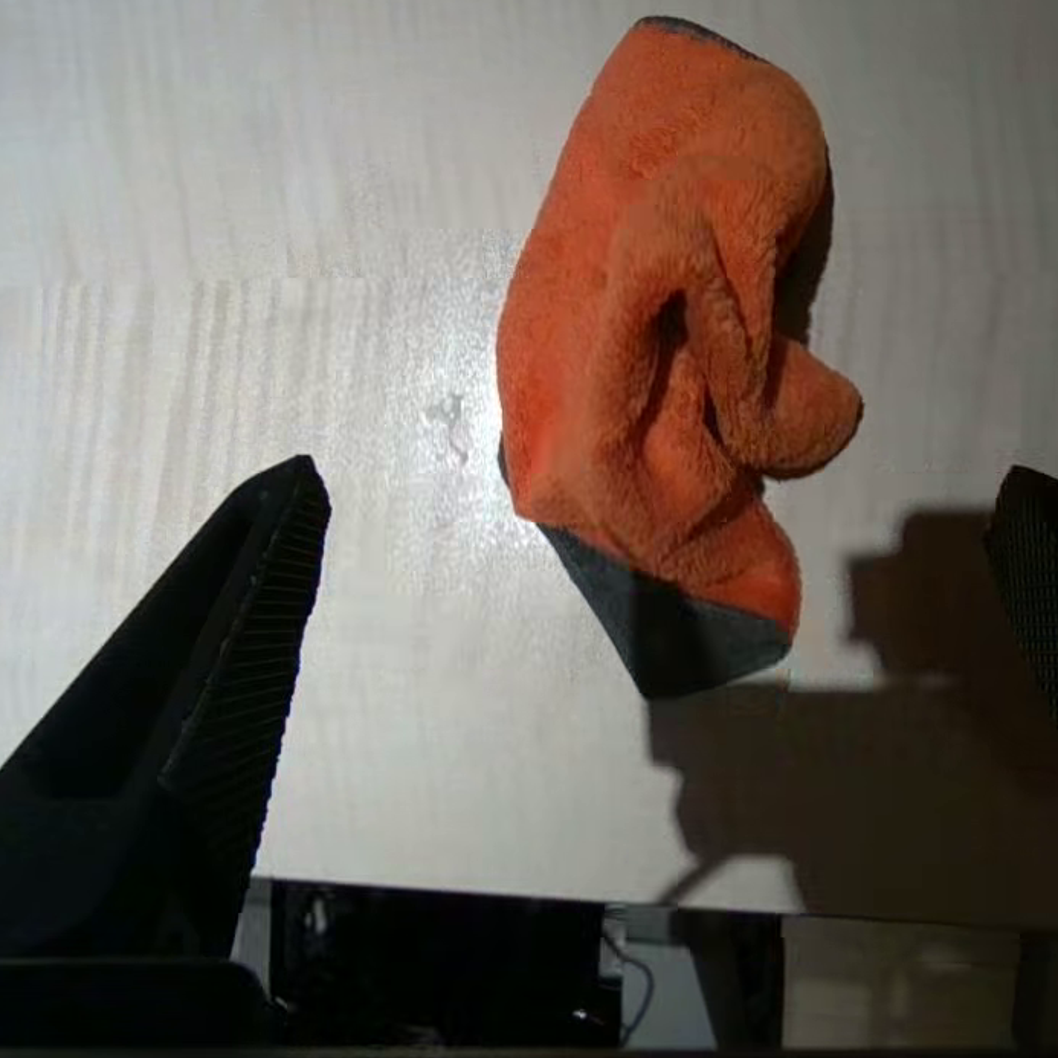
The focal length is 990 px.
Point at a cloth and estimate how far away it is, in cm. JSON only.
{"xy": [674, 353], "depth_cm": 25.1}
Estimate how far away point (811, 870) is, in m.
0.311
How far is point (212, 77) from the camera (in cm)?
32.7
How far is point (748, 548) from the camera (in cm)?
29.9
